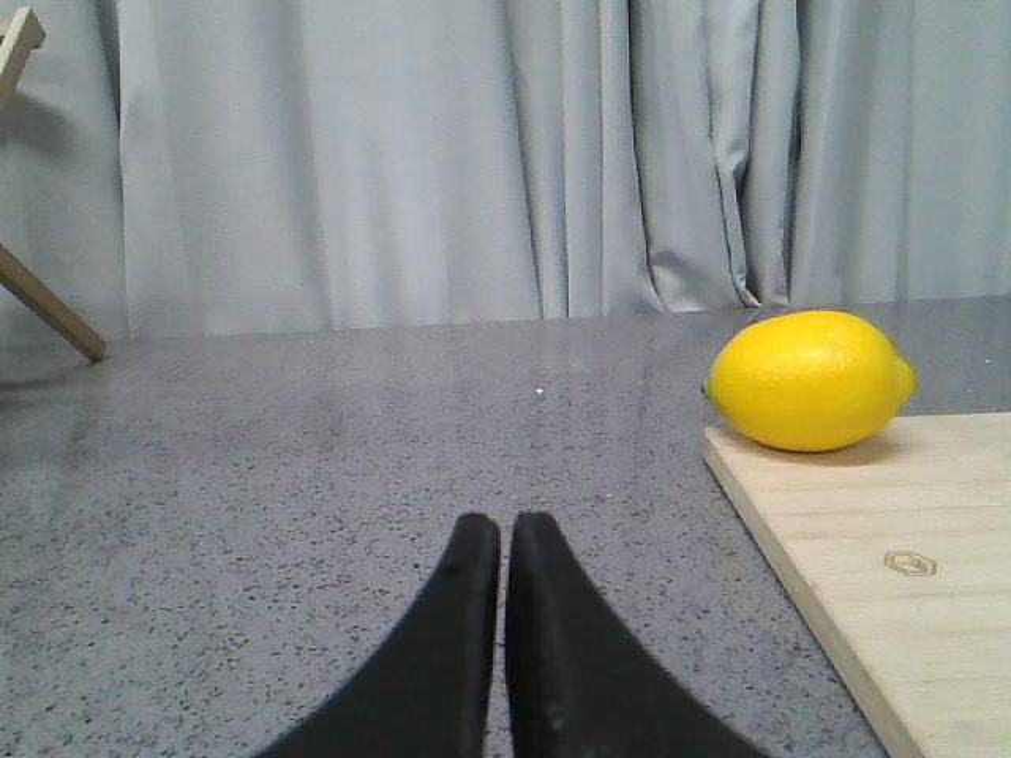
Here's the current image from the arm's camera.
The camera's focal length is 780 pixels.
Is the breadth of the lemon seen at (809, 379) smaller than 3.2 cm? Nope
